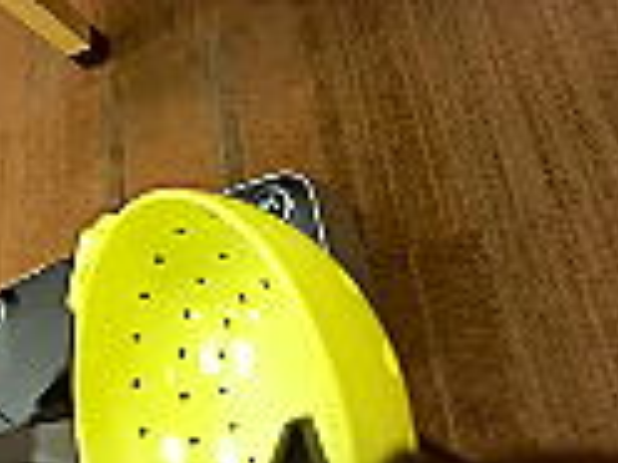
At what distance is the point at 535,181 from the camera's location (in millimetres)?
731

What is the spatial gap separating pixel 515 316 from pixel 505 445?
0.612 feet

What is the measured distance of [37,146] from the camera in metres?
1.200

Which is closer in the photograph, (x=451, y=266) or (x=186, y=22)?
(x=451, y=266)

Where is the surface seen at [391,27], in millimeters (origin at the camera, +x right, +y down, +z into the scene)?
(156, -392, 876)

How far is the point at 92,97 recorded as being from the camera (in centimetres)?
115.9

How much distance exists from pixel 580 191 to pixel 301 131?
48.5cm

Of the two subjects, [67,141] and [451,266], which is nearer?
[451,266]

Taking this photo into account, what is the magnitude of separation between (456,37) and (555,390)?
60.5 centimetres

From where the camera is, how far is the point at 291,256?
0.159 metres

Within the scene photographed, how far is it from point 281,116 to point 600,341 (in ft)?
2.171

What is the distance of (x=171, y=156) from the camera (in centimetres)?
101.1

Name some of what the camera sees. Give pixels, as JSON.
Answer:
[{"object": "yellow-green bowl", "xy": [226, 331]}]

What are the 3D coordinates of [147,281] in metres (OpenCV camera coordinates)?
(-0.068, 0.021, 0.184)

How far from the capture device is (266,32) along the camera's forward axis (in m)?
0.988

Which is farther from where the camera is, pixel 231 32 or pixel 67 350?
pixel 231 32

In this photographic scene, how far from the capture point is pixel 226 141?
96.2cm

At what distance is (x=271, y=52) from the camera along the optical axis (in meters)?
0.971
